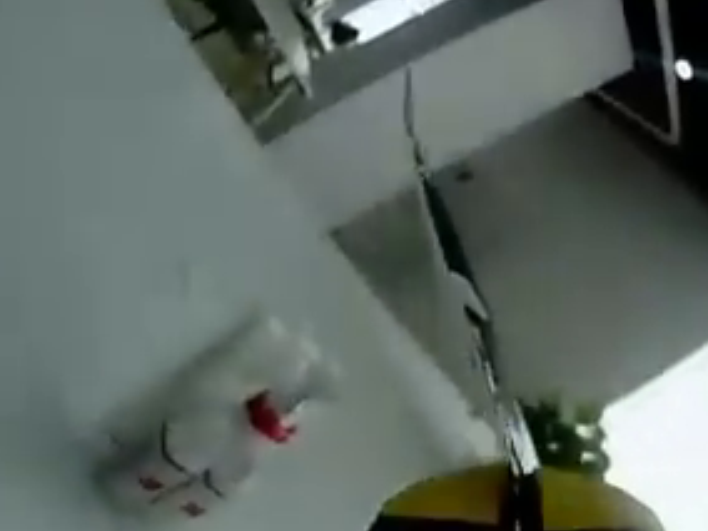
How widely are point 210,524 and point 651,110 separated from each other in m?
3.629

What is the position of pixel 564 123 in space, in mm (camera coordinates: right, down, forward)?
(1544, -1072, 3623)

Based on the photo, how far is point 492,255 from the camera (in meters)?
3.217

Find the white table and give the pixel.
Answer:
(6, 155)

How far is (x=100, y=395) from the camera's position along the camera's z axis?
0.366 meters

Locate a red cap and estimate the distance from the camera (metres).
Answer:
[270,420], 0.329 metres

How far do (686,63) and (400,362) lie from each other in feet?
7.809

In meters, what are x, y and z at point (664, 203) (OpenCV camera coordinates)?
(1.912, -0.382, 2.862)

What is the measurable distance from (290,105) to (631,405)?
248.0 cm

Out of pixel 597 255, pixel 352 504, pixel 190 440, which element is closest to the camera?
pixel 190 440

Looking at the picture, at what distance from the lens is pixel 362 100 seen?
278.7 centimetres

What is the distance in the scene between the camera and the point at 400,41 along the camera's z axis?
286.3 cm

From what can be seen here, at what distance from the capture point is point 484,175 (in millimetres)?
3630

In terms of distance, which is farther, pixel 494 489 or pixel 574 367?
pixel 574 367

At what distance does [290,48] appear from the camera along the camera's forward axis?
244.5 centimetres

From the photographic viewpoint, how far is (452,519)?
9.2cm

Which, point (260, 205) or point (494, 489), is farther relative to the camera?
point (260, 205)

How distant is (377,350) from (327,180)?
203.4 cm

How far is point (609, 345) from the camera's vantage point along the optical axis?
2.550 metres
